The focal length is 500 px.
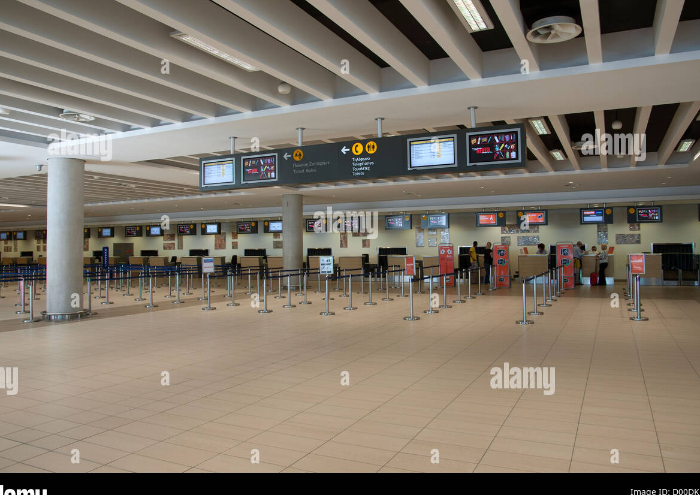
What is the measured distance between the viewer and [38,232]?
3277 centimetres

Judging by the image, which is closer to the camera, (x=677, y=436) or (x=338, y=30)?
(x=677, y=436)

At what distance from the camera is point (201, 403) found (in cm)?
512

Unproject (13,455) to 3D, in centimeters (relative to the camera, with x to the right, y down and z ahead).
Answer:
(-257, 159, 380)

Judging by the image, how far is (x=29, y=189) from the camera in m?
18.0

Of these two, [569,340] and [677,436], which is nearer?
[677,436]

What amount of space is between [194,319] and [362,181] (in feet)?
23.3

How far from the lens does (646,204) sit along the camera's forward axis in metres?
19.8

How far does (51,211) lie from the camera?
11076mm

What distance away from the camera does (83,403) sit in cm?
519

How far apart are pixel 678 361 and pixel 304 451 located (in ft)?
18.2

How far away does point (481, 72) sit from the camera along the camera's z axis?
656 cm

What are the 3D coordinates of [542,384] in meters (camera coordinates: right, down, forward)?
(2.17, 1.55, 5.68)

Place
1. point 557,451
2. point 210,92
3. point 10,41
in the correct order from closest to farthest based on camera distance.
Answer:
point 557,451
point 10,41
point 210,92

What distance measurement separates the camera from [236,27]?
5.64m

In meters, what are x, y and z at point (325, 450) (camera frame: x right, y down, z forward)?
(-0.19, 1.55, 3.82)

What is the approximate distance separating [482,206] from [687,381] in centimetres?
1654

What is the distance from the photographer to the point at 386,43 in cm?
566

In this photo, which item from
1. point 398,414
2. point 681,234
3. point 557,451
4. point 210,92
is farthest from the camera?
point 681,234

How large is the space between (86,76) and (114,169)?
274 inches

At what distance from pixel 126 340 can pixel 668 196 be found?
18.4 meters

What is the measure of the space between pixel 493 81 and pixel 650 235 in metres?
18.4
